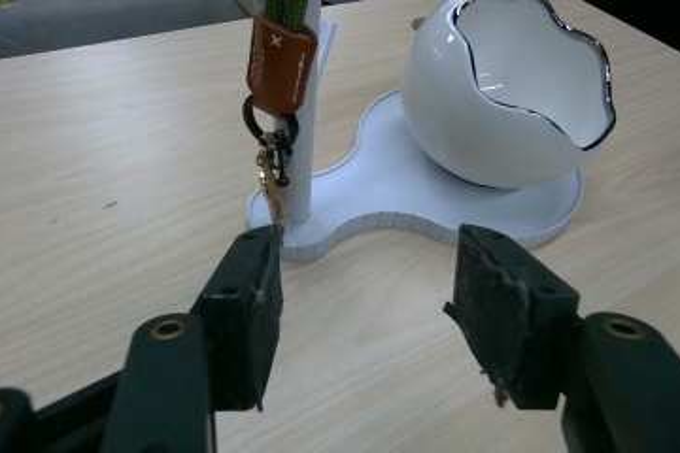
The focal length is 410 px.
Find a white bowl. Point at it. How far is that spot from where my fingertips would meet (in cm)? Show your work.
Where the fingertips would meet: at (371, 253), depth ≈ 11.4 cm
White bowl: at (507, 87), depth ≈ 30.2 cm
Ahead = object depth - fingertip depth = 30.2 - 11.4 = 18.8 cm
Right of the fingertips ≈ 11.7 cm
Down from the fingertips ≈ -11.0 cm
Distance = sqrt(ahead^2 + right^2 + down^2) = sqrt(18.8^2 + 11.7^2 + (-11.0)^2) = 24.7 cm
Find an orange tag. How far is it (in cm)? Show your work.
Location: (282, 50)
Edges: (250, 62), (308, 69)
Size in the image = sqrt((308 - 250)^2 + (69 - 62)^2) = 58 px
Physical size ≈ 2.2 cm
Depth = focal length * physical size / size in the image = 410 * 2.2 / 58 = 15.6 cm
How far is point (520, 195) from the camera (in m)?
0.28
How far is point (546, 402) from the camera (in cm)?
7.6
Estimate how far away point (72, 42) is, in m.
1.49
